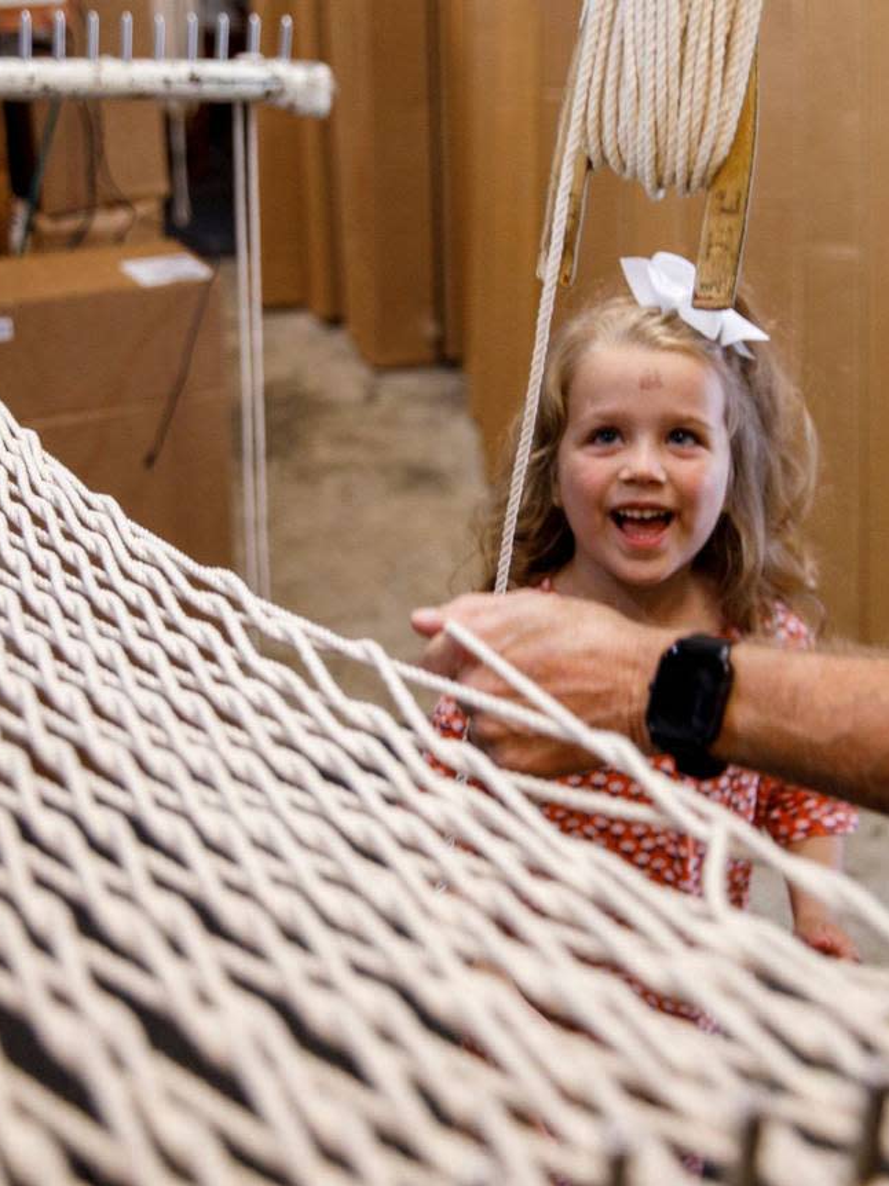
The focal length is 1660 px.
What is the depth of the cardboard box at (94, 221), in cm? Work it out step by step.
Endpoints: (26, 234), (162, 223)
Real size ≈ 22.3 cm
Size in pixels = sqrt((162 - 26)^2 + (234 - 223)^2) = 136 px
Depth = focal length * real size / size in pixels = 1660 * 22.3 / 136 = 272.2 cm
